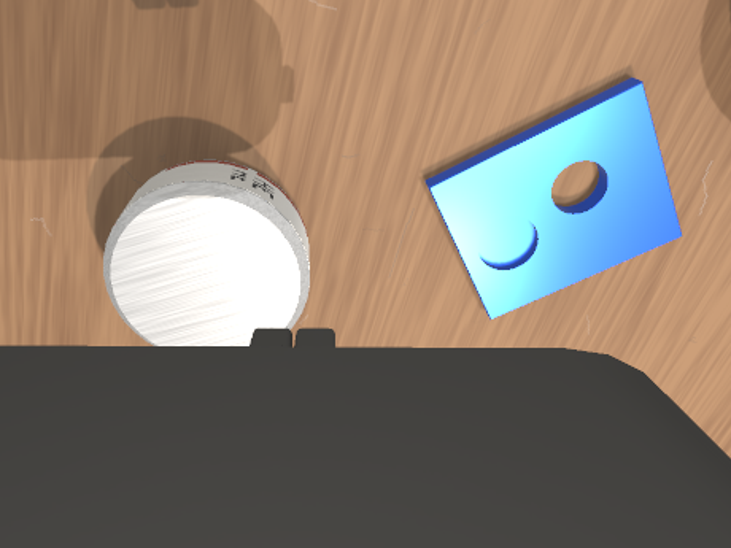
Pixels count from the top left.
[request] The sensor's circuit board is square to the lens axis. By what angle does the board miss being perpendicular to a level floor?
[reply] 61 degrees
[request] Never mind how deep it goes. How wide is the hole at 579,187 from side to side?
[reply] 24mm
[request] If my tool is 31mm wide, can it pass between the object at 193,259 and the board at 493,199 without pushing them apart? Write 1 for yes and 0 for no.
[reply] 1
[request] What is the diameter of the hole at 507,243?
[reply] 27mm
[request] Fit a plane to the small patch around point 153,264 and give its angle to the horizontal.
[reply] 0 degrees
